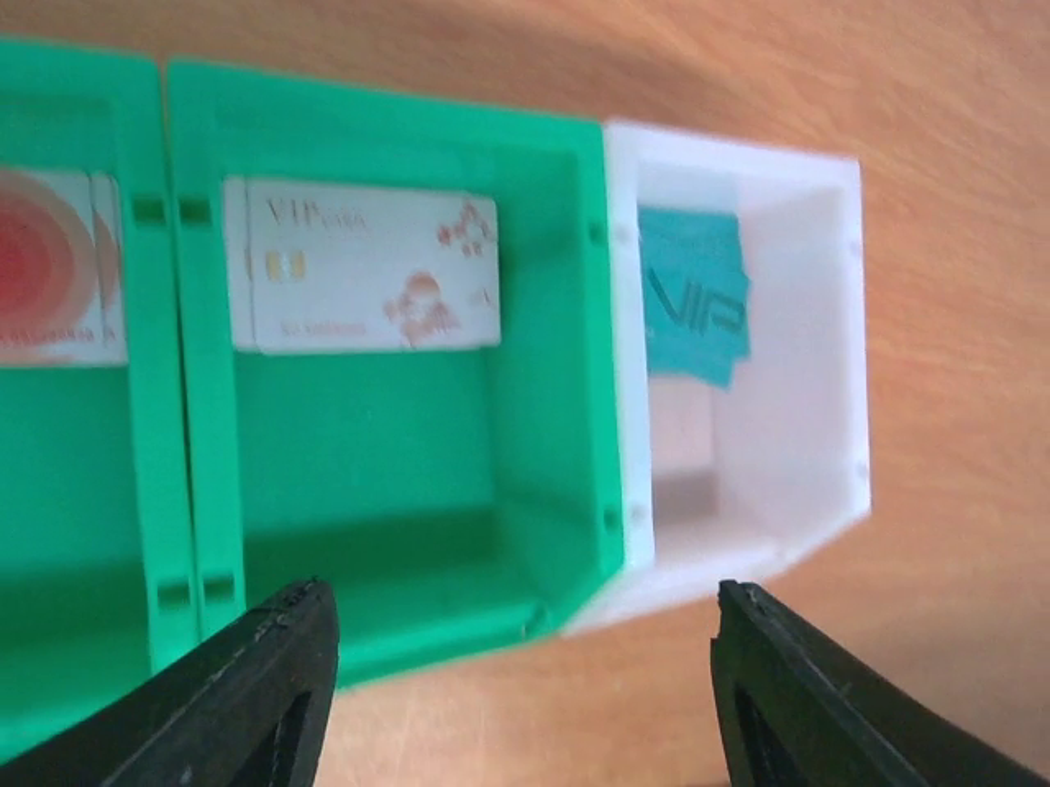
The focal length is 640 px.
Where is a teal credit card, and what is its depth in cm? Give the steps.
Pixel: (693, 295)
Endpoints: (692, 212), (696, 378)
Size in pixels = sqrt((696 - 692)^2 + (378 - 212)^2) = 166 px
Real size ≈ 7.1 cm
Distance from the camera = focal length * real size / size in pixels = 640 * 7.1 / 166 = 27.4 cm
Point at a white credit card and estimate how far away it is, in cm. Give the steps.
Pixel: (363, 268)
Endpoints: (361, 187), (361, 351)
Size in pixels = 351 - 187 = 164 px
Real size ≈ 5.5 cm
Distance from the camera = focal length * real size / size in pixels = 640 * 5.5 / 164 = 21.5 cm
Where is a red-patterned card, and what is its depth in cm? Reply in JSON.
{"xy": [50, 264], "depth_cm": 18.6}
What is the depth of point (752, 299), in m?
0.29
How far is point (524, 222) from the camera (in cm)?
22.3
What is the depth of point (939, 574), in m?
0.41
